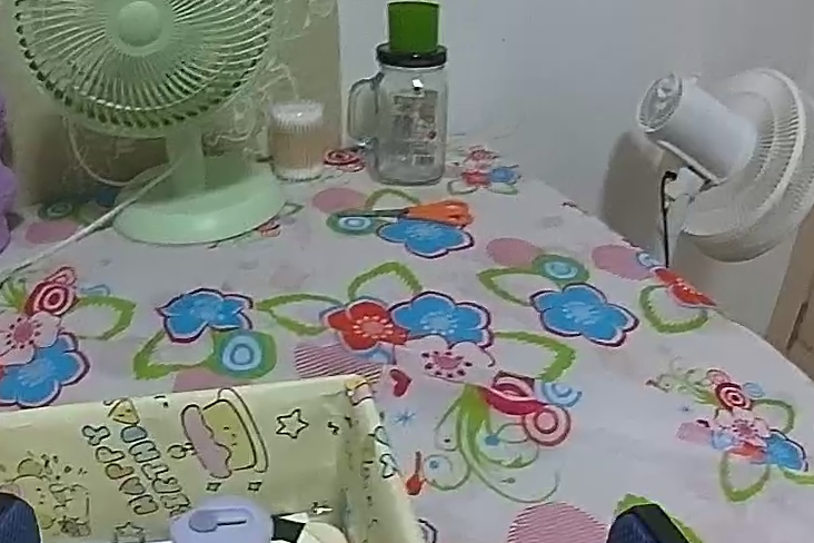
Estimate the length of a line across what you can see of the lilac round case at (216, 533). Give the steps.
Actual size ≈ 4.5 cm
Endpoints: (170, 533), (274, 533)
Size in the image = 274 − 170 = 104 px
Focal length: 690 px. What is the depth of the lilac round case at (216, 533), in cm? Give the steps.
Distance = focal length × actual size / size in the image = 690 × 4.5 / 104 = 29.9 cm
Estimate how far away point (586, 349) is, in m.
0.46
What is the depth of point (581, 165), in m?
0.95
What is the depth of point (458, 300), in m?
0.51
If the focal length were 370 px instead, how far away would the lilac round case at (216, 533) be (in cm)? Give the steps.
Distance = focal length × actual size / size in the image = 370 × 4.5 / 104 = 16.0 cm
